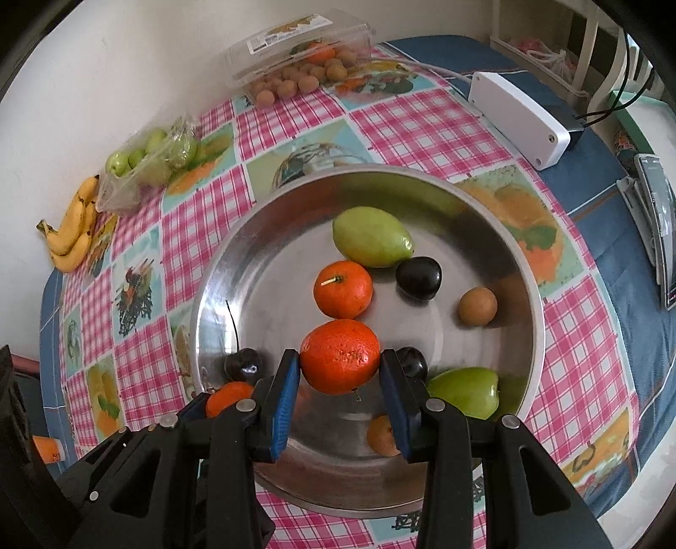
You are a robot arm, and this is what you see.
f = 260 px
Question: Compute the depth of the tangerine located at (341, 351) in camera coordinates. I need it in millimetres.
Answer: 108

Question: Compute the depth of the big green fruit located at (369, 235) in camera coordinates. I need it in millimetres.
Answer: 153

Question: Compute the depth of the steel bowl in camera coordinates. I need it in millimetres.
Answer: 195

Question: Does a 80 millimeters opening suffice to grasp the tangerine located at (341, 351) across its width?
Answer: yes

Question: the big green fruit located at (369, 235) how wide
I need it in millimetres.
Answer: 49

